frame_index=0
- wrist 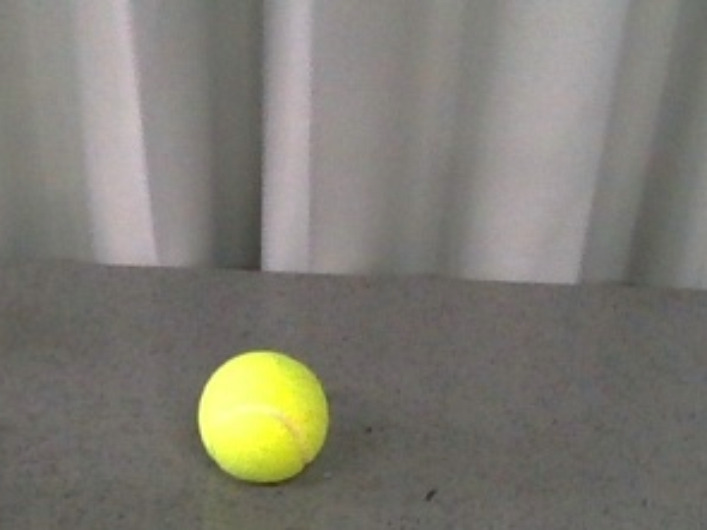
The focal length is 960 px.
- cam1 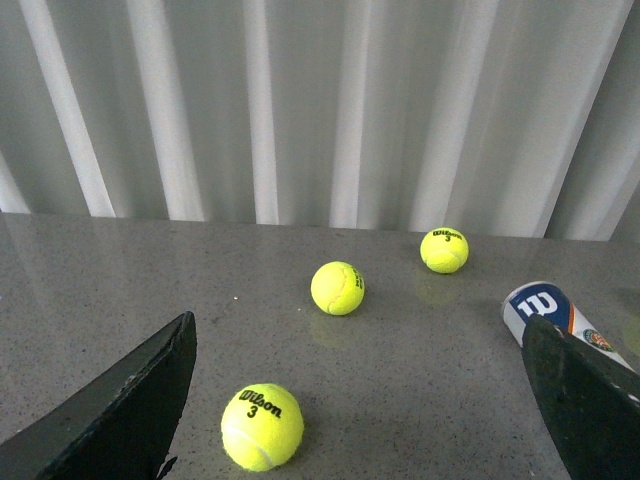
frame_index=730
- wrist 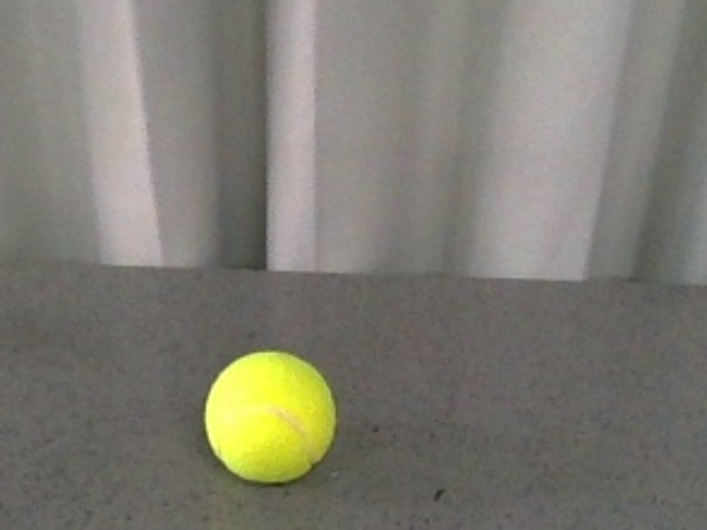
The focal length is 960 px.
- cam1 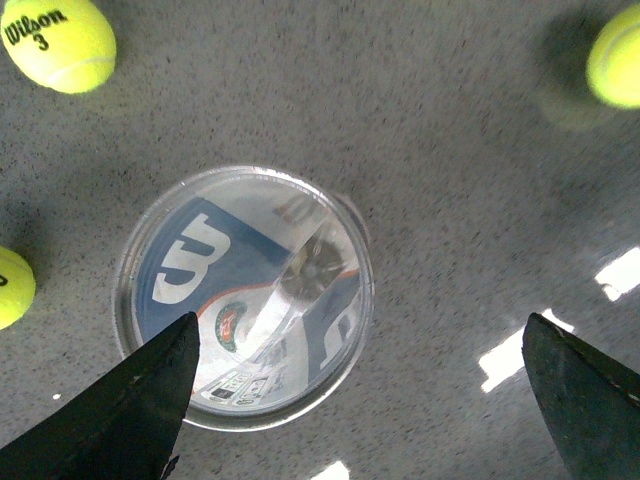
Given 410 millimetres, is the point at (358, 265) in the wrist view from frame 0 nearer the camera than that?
no

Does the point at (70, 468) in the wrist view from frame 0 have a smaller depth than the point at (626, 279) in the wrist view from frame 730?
yes

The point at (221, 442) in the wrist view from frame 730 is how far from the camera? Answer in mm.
~486 millimetres

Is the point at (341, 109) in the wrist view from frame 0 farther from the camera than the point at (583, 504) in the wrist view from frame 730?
yes

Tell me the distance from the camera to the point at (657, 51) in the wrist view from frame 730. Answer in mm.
~661 millimetres

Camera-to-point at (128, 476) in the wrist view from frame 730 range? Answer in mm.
~507 millimetres

